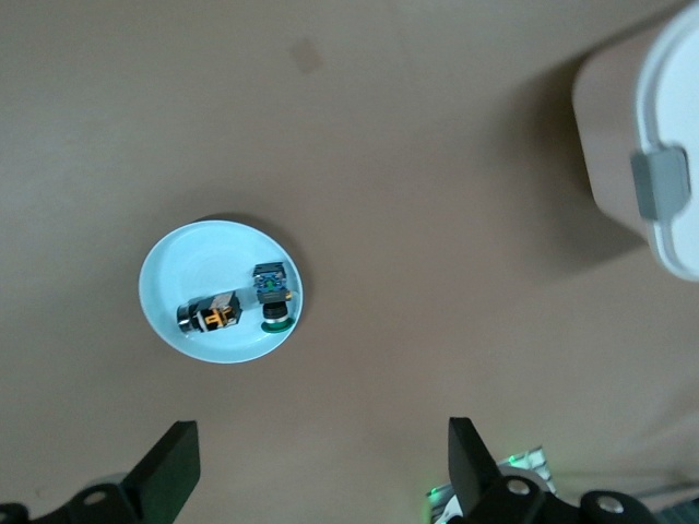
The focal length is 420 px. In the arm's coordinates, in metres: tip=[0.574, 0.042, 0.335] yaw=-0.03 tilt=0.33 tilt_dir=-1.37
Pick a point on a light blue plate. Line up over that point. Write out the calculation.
Light blue plate: at (204, 259)
Where the gripper would land: (318, 202)
Error right in the picture ≈ -0.135 m
Error up in the picture ≈ -0.061 m
Picture right, in the arm's axes = (cos(yaw), sin(yaw)) = (cos(-0.03), sin(-0.03)) = (1.000, -0.030)
Picture up, in the arm's axes = (-sin(yaw), cos(yaw)) = (0.030, 1.000)
Move = error right × picture right + error up × picture up = -0.135 × (1.000, -0.030) + (-0.061) × (0.030, 1.000) = (-0.137, -0.057) m
Goal = tip + move = (0.574, 0.042) + (-0.137, -0.057) = (0.437, -0.015) m
Length of the move = √((-0.137)² + (-0.057)²) = 0.148 m
Lined up already (within 0.02 m)? 0.148 ≥ 0.02, so no
